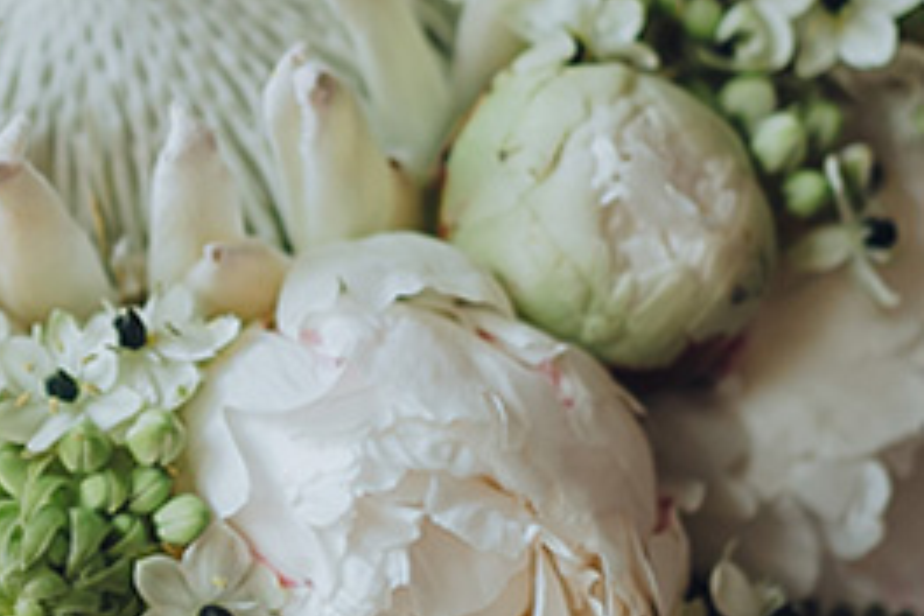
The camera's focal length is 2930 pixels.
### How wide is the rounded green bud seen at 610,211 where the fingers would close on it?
~2.4 inches

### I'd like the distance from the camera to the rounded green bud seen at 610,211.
~20.2 inches

